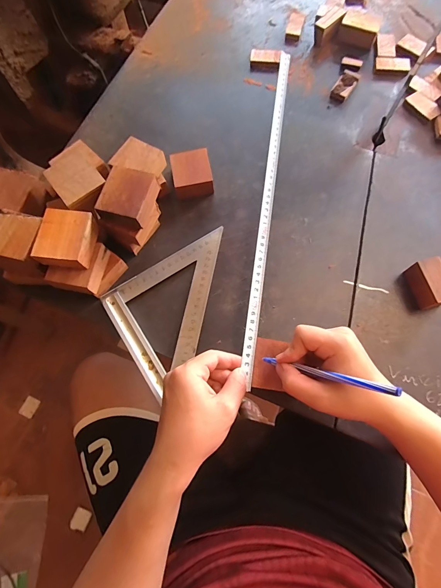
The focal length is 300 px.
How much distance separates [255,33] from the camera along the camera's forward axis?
1.847 feet

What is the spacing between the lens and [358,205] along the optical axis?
1.440ft

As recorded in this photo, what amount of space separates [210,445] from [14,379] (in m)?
1.24

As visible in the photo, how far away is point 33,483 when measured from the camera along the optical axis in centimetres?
111.4

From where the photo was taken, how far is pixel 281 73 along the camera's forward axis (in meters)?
0.46

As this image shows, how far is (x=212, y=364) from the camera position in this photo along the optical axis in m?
0.32

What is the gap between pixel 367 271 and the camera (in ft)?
1.34

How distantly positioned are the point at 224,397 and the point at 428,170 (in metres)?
0.45

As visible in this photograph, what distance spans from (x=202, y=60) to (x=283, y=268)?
0.42m

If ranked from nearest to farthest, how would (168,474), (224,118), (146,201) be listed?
(168,474) < (146,201) < (224,118)

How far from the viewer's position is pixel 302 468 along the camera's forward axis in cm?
48.2

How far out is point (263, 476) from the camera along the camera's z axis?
492 mm

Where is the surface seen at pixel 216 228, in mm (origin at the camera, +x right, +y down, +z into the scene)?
(-6, -94, 435)

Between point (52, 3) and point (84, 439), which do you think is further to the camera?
point (52, 3)

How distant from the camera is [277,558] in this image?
0.35 meters

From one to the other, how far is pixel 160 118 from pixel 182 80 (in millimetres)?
86

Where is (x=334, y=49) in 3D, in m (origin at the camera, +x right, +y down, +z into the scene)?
(0.203, -0.436, 0.542)

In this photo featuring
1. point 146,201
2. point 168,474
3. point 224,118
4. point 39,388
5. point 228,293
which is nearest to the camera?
point 168,474

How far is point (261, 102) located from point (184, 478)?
0.54 meters

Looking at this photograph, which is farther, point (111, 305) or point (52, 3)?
point (52, 3)

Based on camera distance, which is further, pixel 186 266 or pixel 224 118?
pixel 224 118

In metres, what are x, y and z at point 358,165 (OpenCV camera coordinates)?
(0.208, -0.194, 0.459)

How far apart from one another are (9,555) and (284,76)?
5.155 feet
